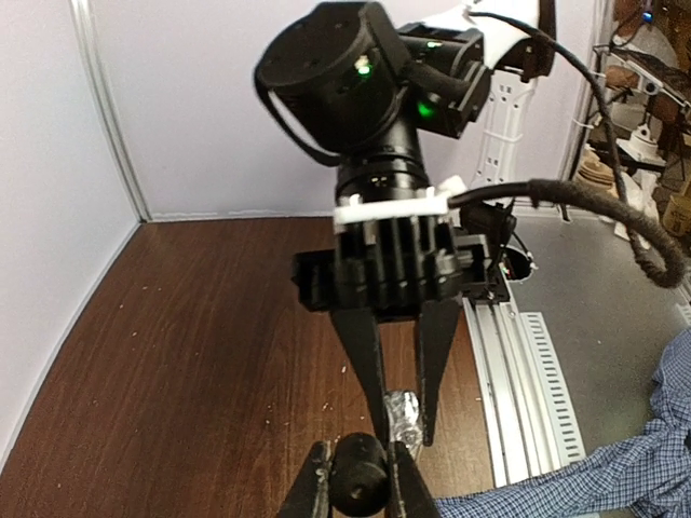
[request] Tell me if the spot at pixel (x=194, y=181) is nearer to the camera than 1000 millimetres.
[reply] Yes
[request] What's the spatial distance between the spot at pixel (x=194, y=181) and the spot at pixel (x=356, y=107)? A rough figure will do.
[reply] 719 millimetres
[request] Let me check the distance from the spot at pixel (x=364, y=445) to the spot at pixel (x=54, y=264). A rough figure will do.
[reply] 726 millimetres
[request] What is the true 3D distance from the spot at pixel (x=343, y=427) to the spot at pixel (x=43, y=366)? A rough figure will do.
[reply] 556 millimetres
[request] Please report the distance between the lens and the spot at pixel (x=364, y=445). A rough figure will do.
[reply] 88 millimetres
